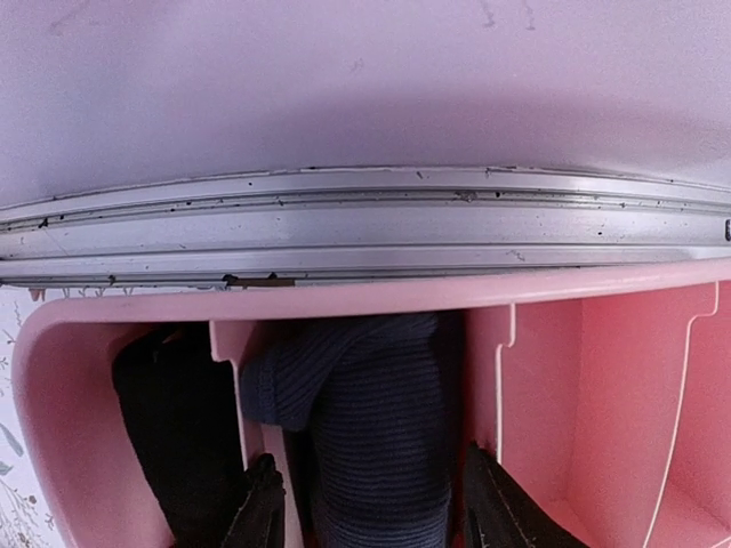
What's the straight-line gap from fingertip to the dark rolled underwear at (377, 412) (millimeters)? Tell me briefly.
Around 18 millimetres, I'd say.

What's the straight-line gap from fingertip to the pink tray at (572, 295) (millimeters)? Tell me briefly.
Around 67 millimetres, I'd say.

